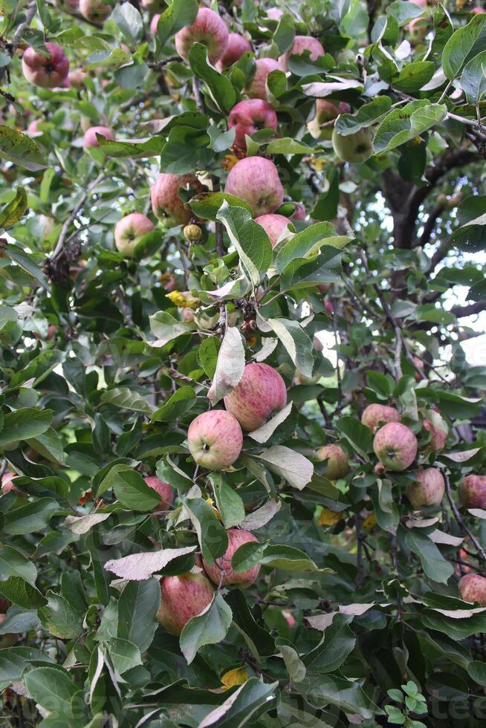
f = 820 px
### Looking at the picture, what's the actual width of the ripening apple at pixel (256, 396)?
73 mm

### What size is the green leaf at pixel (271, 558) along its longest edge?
83 mm

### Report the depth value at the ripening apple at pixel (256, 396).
902 mm

